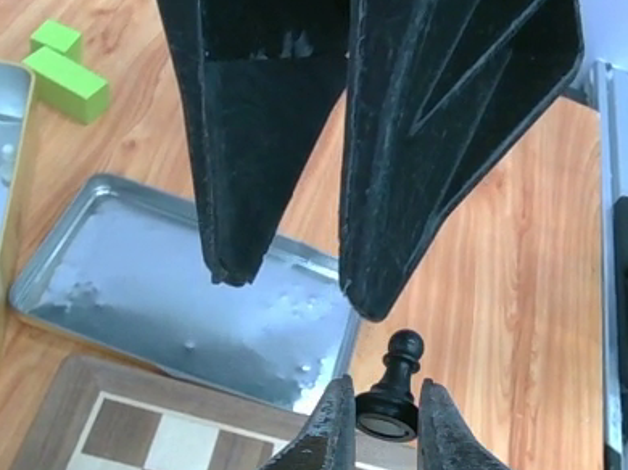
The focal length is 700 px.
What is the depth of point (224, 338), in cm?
41.9
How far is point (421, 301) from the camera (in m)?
0.489
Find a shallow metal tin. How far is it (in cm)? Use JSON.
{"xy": [115, 287], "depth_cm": 41.3}
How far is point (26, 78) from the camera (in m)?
0.430
